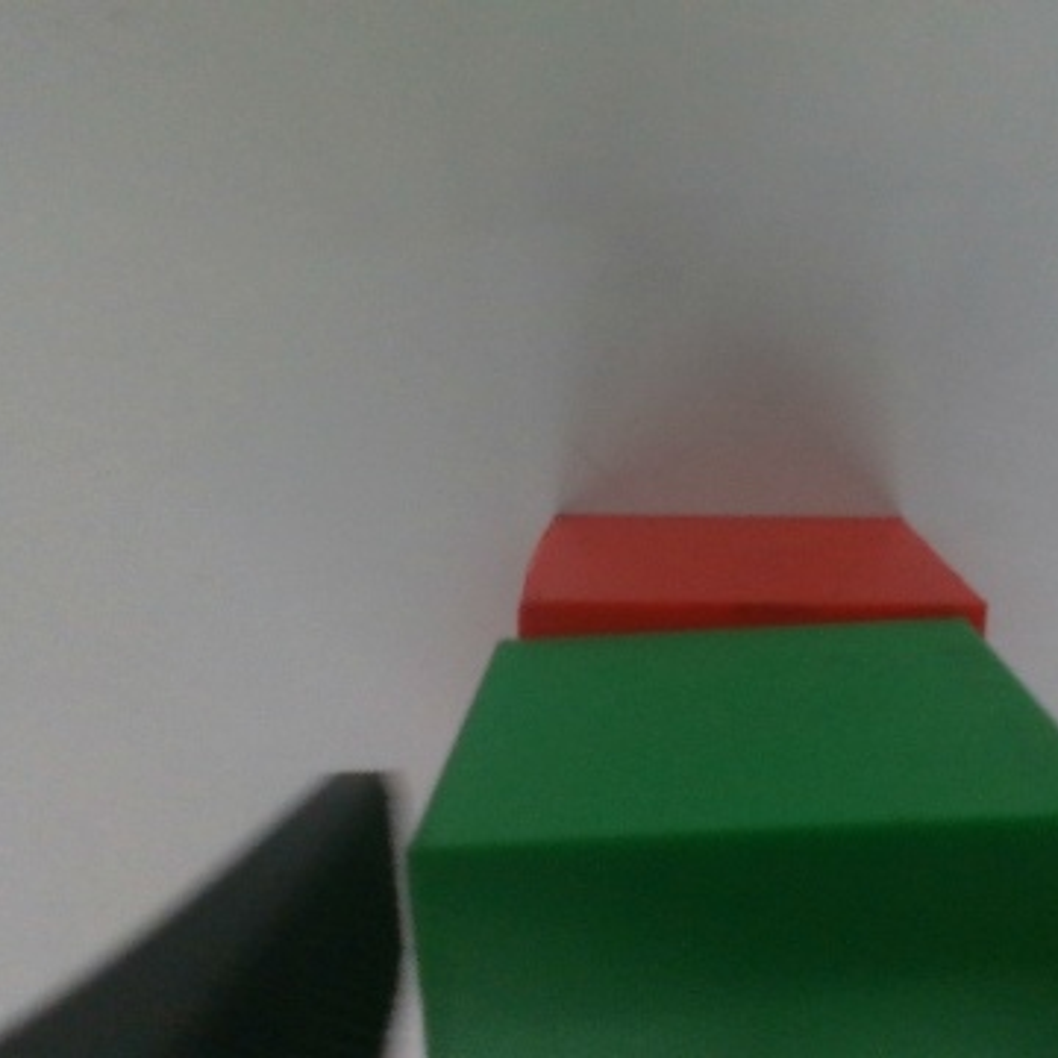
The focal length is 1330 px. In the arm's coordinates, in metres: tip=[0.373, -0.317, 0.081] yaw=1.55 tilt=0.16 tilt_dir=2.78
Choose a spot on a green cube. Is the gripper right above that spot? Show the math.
Green cube: at (768, 839)
Going straight down, the gripper lands at: (725, 876)
Offset right in the image ≈ 0.002 m
Offset up in the image ≈ 0.013 m
Image right, in the arm's axes = (cos(yaw), sin(yaw)) = (cos(1.55), sin(1.55)) = (0.021, 1.000)
Image up, in the arm's axes = (-sin(yaw), cos(yaw)) = (-1.000, 0.021)
Move = offset right · image right + offset up · image up = 0.002 · (0.021, 1.000) + 0.013 · (-1.000, 0.021) = (-0.013, 0.002) m
New position = tip + move = (0.373, -0.317) + (-0.013, 0.002) = (0.360, -0.315) m
Length of the move = √((-0.013)² + 0.002²) = 0.013 m
Lined up (within 0.02 m)? 0.013 < 0.02, so yes
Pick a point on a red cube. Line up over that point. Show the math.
Red cube: at (750, 574)
Going straight down, the gripper lands at: (725, 876)
Offset right in the image ≈ 0.008 m
Offset up in the image ≈ 0.017 m
Image right, in the arm's axes = (cos(yaw), sin(yaw)) = (cos(1.55), sin(1.55)) = (0.021, 1.000)
Image up, in the arm's axes = (-sin(yaw), cos(yaw)) = (-1.000, 0.021)
Move = offset right · image right + offset up · image up = 0.008 · (0.021, 1.000) + 0.017 · (-1.000, 0.021) = (-0.017, 0.008) m
New position = tip + move = (0.373, -0.317) + (-0.017, 0.008) = (0.356, -0.309) m
Length of the move = √((-0.017)² + 0.008²) = 0.019 m
Lined up before moving (within 0.02 m)? 0.019 < 0.02, so yes
